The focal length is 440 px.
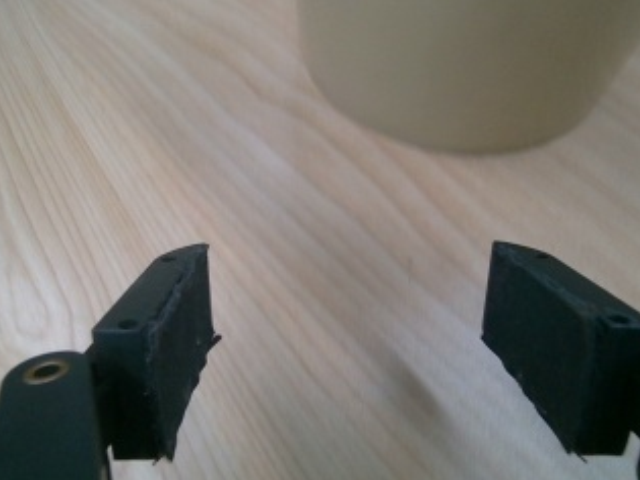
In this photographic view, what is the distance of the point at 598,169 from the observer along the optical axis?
0.166 metres

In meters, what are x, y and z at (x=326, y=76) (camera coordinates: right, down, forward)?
(0.002, -0.066, 0.178)

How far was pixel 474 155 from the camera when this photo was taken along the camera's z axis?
0.169 metres

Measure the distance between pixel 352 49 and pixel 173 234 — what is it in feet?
0.295

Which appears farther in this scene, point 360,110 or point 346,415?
point 360,110

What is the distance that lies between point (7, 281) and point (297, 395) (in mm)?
102

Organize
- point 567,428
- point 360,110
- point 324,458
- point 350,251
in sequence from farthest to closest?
1. point 360,110
2. point 350,251
3. point 324,458
4. point 567,428

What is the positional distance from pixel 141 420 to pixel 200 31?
0.194 m

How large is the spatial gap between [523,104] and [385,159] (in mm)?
51

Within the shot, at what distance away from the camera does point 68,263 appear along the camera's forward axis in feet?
0.474

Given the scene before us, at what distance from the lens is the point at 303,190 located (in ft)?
0.527

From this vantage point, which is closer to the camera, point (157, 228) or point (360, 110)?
point (157, 228)

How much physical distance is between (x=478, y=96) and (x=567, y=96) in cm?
3.4

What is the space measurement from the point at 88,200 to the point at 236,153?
0.185 ft

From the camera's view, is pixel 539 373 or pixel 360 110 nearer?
pixel 539 373

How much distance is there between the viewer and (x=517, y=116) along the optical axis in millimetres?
158

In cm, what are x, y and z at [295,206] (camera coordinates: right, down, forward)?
(-0.9, -1.2, 15.7)

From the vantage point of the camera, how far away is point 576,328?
0.071m

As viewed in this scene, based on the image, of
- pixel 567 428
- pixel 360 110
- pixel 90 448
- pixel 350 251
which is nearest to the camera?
pixel 90 448

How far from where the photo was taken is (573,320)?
0.071 metres

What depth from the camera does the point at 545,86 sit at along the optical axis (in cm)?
14.9

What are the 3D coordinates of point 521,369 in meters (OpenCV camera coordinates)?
(0.039, 0.025, 0.087)

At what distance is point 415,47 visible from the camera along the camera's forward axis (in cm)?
14.1
